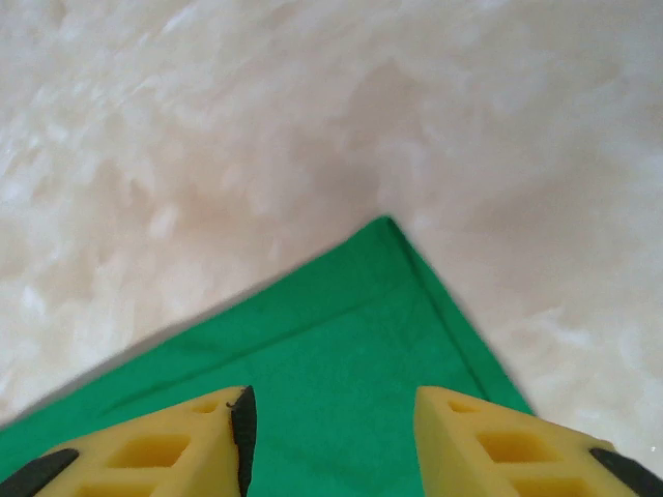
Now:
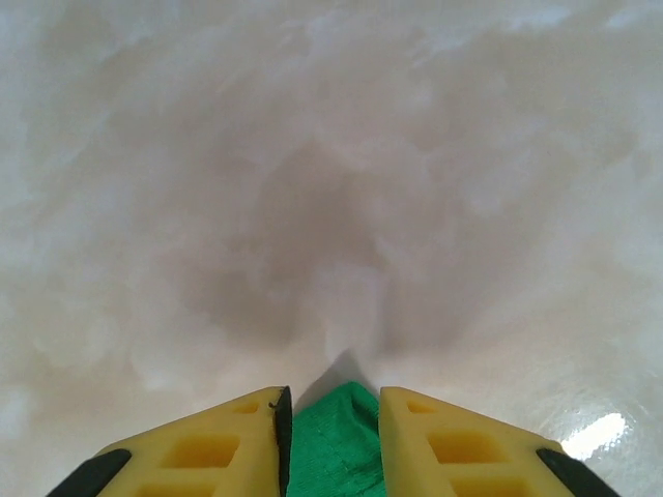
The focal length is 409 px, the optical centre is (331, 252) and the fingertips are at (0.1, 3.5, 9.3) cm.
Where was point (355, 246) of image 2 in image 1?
[410, 127]
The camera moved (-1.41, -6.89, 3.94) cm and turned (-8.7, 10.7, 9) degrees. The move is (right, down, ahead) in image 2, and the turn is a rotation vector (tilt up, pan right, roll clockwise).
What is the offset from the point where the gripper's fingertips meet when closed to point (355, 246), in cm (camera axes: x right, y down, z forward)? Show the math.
Same point in image 1: (410, 127)
Lens distortion: small
Without the rotation = (410, 127) rotated by (8.7, -10.7, -9) degrees = (309, 52)
Disparity in y = 52 - 246 = -194 px
Pixels from centre = 52 - 252 = -200 px
Depth = (focal length * move down - pixels from centre * move ahead) / disparity = (409 * (-6.89) - (-200) * 3.94) / (-194) = (-2818.01 - (-788)) / (-194) = -2030.01 / (-194) = 10.5 cm
Right of the camera = (x - centre x) * depth / focal length = (355 - 331) * 10.5 / 409 = 0.6 cm
Down from the camera = (y - centre y) * depth / focal length = (246 - 252) * 10.5 / 409 = -0.2 cm
From the fingertips = (right, down, depth) - fingertips = (0.6, -0.2, 10.5) - (0.1, 3.5, 9.3) = (0.5, -3.7, 1.2) cm
Between the fingers? no
